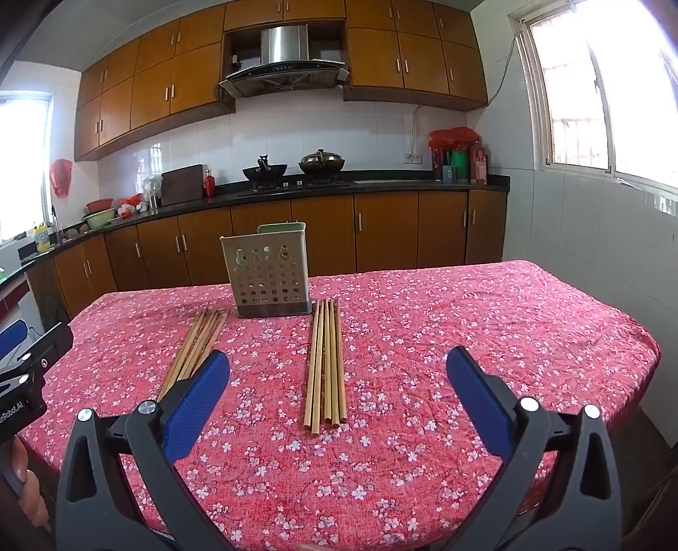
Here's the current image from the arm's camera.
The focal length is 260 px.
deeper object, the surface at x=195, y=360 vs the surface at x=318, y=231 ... the surface at x=318, y=231
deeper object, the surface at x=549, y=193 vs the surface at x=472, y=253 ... the surface at x=472, y=253
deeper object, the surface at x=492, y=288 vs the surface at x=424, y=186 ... the surface at x=424, y=186
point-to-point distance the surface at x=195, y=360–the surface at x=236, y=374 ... 7 cm
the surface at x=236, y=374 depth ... 29 cm
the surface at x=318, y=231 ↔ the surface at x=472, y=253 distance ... 112 cm
